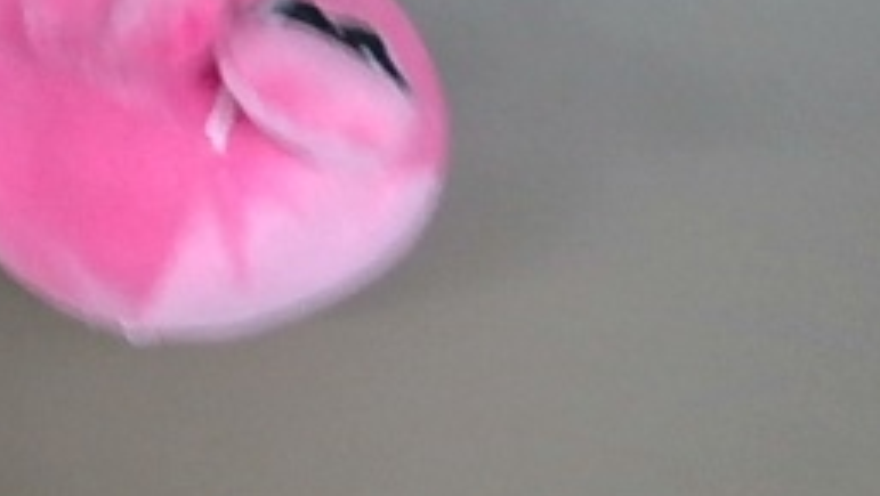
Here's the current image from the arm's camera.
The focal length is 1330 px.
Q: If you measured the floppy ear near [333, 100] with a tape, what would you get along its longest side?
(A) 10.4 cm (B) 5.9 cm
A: (B) 5.9 cm
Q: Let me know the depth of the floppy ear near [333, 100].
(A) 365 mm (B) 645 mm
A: (A) 365 mm
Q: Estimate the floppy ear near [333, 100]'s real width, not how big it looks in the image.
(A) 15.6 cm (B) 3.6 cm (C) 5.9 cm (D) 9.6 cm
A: (B) 3.6 cm
